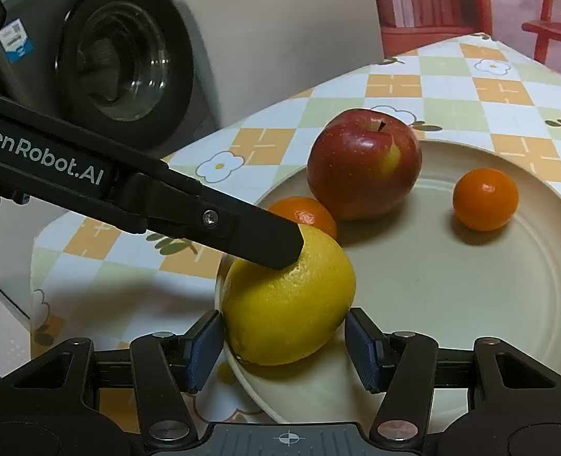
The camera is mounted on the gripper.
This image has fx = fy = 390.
The camera sees the spot at (220, 5) at a depth of 101.3 cm.
Comparing the spot at (282, 2) with the spot at (329, 312), the object at greater depth is the spot at (282, 2).
A string stretched from the spot at (329, 312) to the spot at (500, 233) would measure 12.2 cm.
